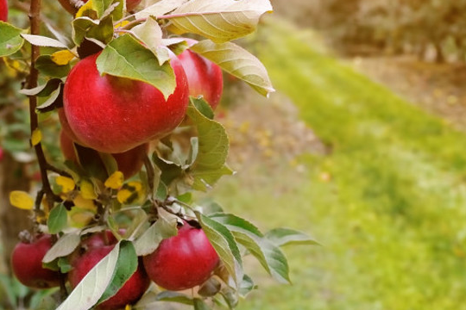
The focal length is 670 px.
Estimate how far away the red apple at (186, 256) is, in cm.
79.0
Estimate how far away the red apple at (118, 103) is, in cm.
65.6
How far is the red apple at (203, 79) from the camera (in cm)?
77.1
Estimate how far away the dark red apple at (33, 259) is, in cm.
89.6
